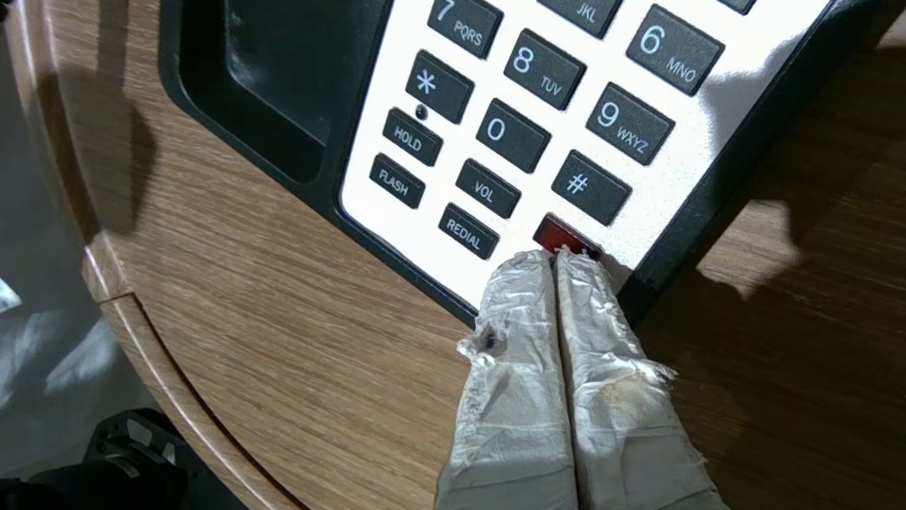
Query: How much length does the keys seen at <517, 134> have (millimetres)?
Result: 14 millimetres
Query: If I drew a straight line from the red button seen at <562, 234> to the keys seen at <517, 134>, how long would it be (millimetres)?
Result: 22 millimetres
